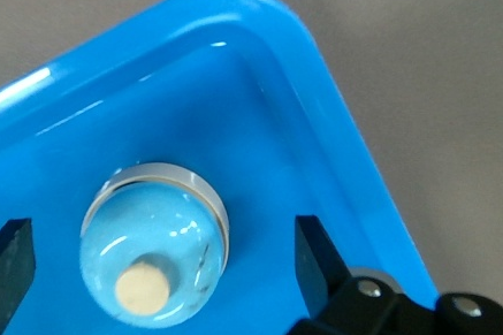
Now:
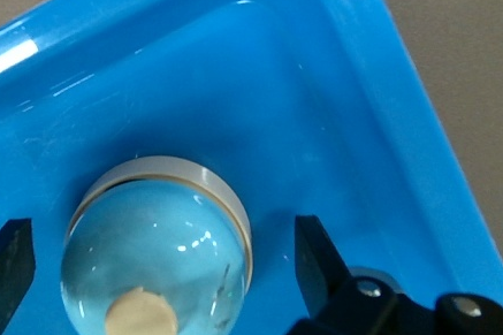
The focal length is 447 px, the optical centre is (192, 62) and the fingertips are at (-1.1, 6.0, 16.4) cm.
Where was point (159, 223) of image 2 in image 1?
[156, 215]
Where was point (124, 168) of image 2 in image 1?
[129, 172]
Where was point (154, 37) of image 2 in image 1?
[147, 72]
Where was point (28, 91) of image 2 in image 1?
[45, 118]
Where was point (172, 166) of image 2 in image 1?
[165, 171]
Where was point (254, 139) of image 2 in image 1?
[226, 146]
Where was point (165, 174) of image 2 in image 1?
[160, 177]
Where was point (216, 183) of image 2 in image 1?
[200, 183]
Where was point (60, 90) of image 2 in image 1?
[71, 115]
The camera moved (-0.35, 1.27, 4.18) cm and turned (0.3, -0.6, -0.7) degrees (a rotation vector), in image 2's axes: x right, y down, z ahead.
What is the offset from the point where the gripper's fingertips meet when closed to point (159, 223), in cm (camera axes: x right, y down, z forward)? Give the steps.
Match in image 1: (156, 215)
Lens distortion: small
With the camera's turn undone = (156, 215) rotated by (-0.3, 0.6, 0.7) degrees = (159, 217)
Disparity in y = 217 - 223 = -6 px, too small to triangulate
Depth ≈ 12.8 cm
Right of the camera = (x - centre x) × depth / focal length = (159 - 192) × 12.8 / 447 = -0.9 cm
Down from the camera = (y - centre y) × depth / focal length = (223 - 62) × 12.8 / 447 = 4.6 cm
From the fingertips = (right, down, depth) - fingertips = (-0.9, 4.6, 12.8) - (-1.1, 6.0, 16.4) = (0.2, -1.4, -3.6) cm
Between the fingers? maybe
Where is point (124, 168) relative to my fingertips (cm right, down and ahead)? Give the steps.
Match in image 1: (129, 172)
Lens distortion: small
With the camera's turn undone = (129, 172) rotated by (-0.3, 0.6, 0.7) degrees = (132, 174)
Disparity in x = 132 - 124 = 8 px, too small to triangulate
Depth ≈ 15.3 cm
Right of the camera = (x - centre x) × depth / focal length = (124 - 192) × 15.3 / 447 = -2.3 cm
Down from the camera = (y - centre y) × depth / focal length = (168 - 62) × 15.3 / 447 = 3.6 cm
From the fingertips = (right, down, depth) - fingertips = (-2.3, 3.6, 15.3) - (-1.1, 6.0, 16.4) = (-1.2, -2.4, -1.1) cm
Between the fingers? no
